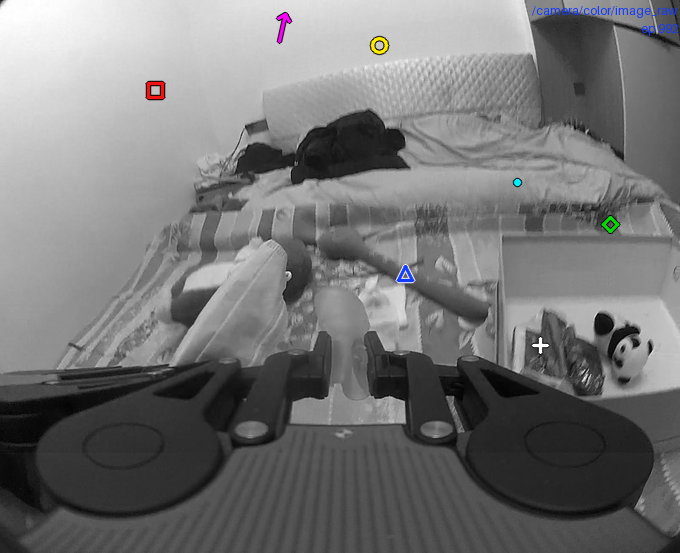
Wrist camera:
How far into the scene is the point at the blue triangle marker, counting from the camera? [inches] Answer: 22 inches.
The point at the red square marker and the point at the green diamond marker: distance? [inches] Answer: 85 inches.
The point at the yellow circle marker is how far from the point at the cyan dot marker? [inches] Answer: 61 inches.
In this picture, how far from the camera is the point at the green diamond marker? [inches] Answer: 22 inches.
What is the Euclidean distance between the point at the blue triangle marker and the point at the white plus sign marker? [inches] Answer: 12 inches.
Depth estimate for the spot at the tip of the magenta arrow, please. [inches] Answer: 64 inches.
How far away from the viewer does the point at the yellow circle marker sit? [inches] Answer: 65 inches.
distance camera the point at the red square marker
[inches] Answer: 55 inches.
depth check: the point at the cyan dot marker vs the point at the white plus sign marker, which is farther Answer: The point at the cyan dot marker.
